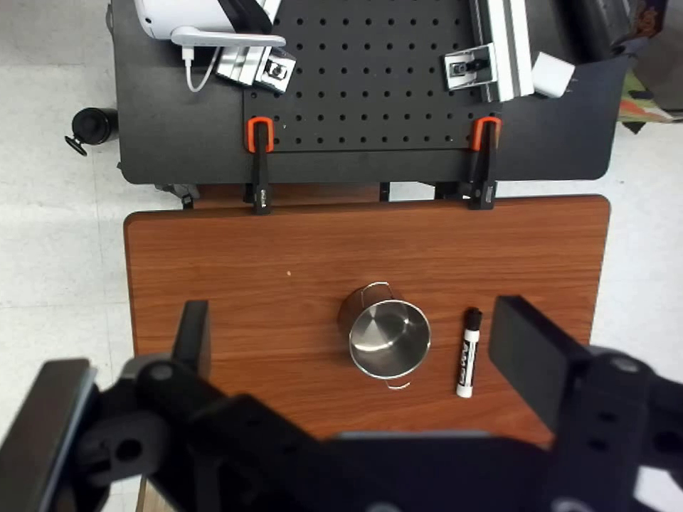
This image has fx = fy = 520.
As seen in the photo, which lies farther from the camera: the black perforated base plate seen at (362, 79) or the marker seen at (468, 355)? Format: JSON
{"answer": "marker"}
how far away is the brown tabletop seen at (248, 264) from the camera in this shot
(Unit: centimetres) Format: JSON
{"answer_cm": 64.1}
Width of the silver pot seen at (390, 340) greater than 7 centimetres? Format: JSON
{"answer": true}
